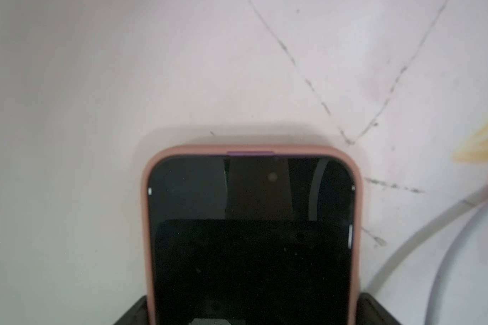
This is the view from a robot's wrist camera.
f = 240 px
displacement to the pink-cased phone at column 187, row 150, fingertip origin, gripper axes
Report lengths in cm. Round it.
=> Shift 2 cm to the left, 6 cm up and 1 cm forward.
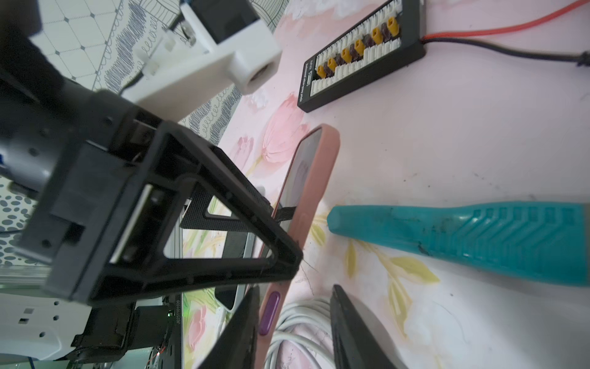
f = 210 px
displacement to the phone at column 298, row 224, fingertip origin, gripper axes
Report lengths in cm. Round it.
=> Shift 0 cm to the right, 2 cm up and 2 cm forward.
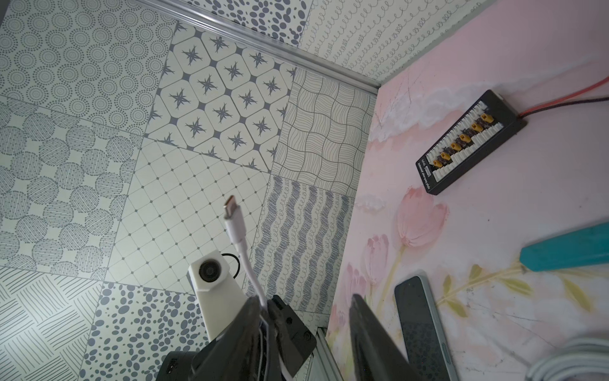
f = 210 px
displacement to the phone at column 428, row 353, fingertip origin, gripper axes
Report lengths in cm. Round it.
=> Shift 17 cm to the right, 24 cm down and 11 cm forward.
